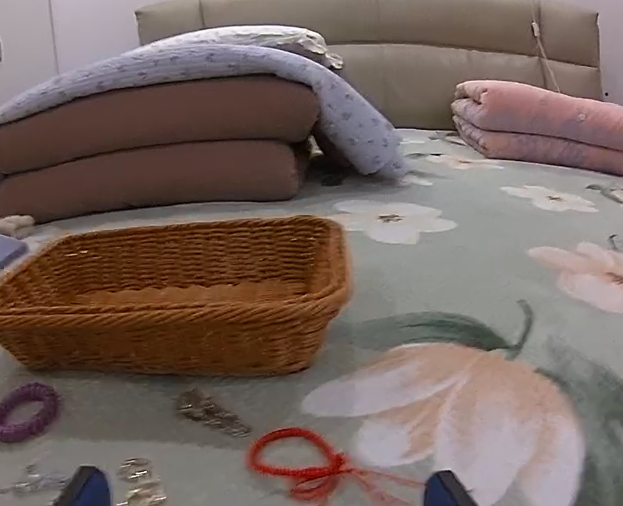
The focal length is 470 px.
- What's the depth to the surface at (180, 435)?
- 25.3 cm, roughly.
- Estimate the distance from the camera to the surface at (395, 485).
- The surface at (395, 485) sits about 21.4 cm away.
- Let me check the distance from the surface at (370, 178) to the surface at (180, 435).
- Close to 74.5 cm.
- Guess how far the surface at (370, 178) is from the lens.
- The surface at (370, 178) sits about 92.4 cm away.
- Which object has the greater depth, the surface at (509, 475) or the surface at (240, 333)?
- The surface at (240, 333) is deeper.
